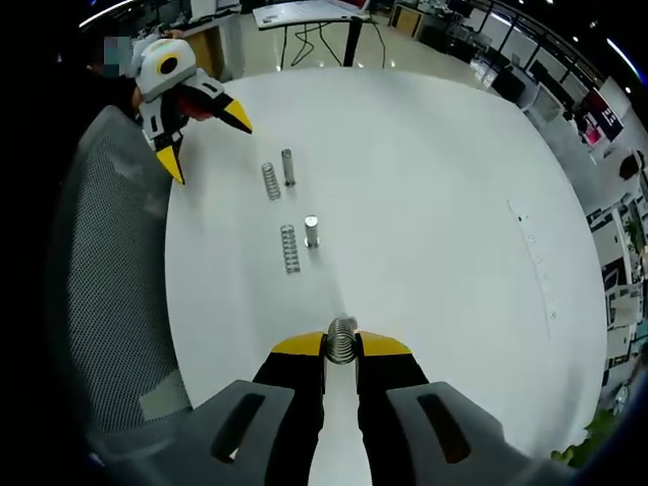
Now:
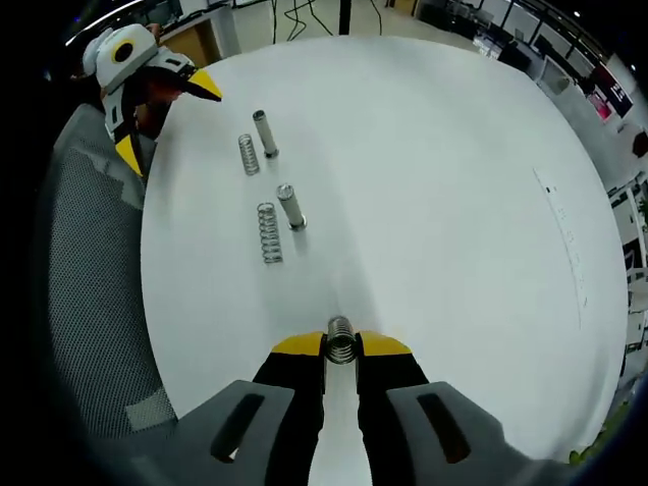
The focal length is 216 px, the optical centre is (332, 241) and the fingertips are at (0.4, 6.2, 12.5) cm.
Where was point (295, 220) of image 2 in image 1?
[312, 241]
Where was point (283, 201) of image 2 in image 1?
[309, 227]
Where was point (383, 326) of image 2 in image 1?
[382, 329]
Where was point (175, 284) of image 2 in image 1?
[203, 287]
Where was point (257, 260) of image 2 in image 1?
[278, 270]
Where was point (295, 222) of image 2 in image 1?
[312, 242]
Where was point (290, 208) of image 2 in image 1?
[311, 232]
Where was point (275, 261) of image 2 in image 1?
[294, 271]
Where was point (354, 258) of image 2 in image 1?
[358, 272]
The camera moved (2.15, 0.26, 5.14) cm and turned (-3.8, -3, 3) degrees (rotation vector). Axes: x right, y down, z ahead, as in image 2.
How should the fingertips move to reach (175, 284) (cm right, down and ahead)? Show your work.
In image 1: (203, 287)
Lens distortion: too large to triangulate
Depth by eye ≈ 17.0 cm
Right of the camera ≈ -15.5 cm
Down from the camera ≈ 4.3 cm
From the fingertips = (right, down, depth) − fingertips = (-15.5, 4.3, 17.0) − (0.4, 6.2, 12.5) = (-15.9, -1.9, 4.5) cm
Would the fingertips close on that exact spot? no
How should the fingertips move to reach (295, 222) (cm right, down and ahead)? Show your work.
In image 1: (312, 242)
Lens distortion: small
Corrected for the turn = (312, 242) rotated by (3.8, 3, -3) degrees = (323, 228)
Shift in x = 323 − 295 = 28 px
Pixels from centre = 323 − 332 = -9 px
Depth = (focal length × move right − pixels from centre × move ahead) ÷ shift = (216 × 2.15 − (-9) × 5.14) ÷ 28 = (464.4 − (-46.26)) ÷ 28 = 510.66 ÷ 28 = 18.2 cm
Right of the camera = (x − centre x) × depth ÷ focal length = (295 − 332) × 18.2 ÷ 216 = -3.1 cm
Down from the camera = (y − centre y) × depth ÷ focal length = (222 − 241) × 18.2 ÷ 216 = -1.6 cm
From the fingertips = (right, down, depth) − fingertips = (-3.1, -1.6, 18.2) − (0.4, 6.2, 12.5) = (-3.5, -7.8, 5.7) cm
Would the fingertips close on that exact spot? no
